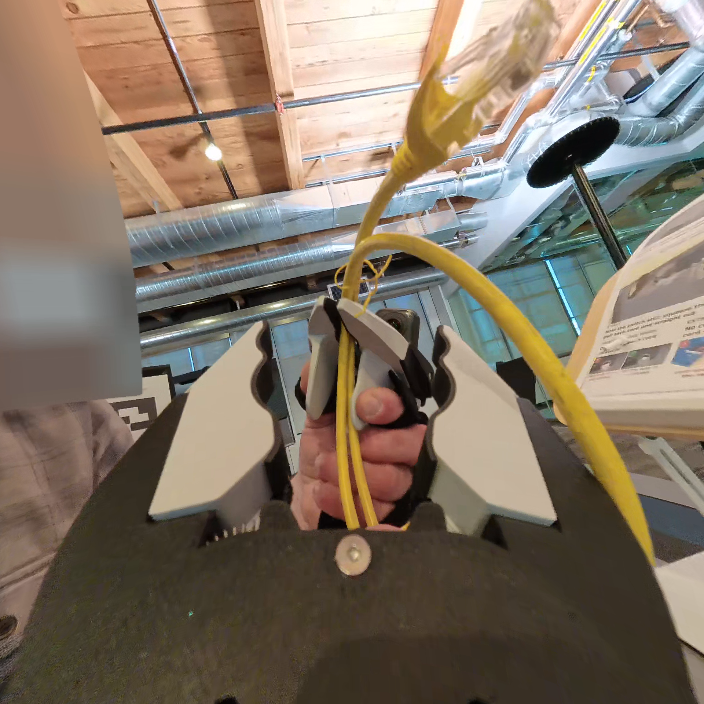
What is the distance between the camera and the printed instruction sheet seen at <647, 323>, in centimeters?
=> around 30.4 centimeters
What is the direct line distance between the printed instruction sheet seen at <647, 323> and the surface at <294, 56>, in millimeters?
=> around 2865 millimeters
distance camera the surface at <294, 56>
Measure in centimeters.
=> around 212.1 centimeters
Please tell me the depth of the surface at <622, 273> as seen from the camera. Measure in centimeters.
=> around 38.2 centimeters
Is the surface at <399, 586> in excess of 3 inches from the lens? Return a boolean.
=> false
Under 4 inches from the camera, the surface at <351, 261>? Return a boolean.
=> false
